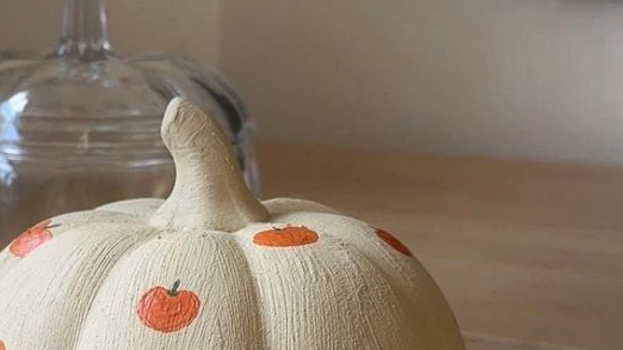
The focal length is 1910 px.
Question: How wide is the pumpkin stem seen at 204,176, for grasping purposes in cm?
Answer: 3.2 centimetres

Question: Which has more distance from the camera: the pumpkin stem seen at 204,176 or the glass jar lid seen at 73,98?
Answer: the glass jar lid

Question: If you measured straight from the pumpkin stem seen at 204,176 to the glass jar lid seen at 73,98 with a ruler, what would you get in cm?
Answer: 19.5 centimetres

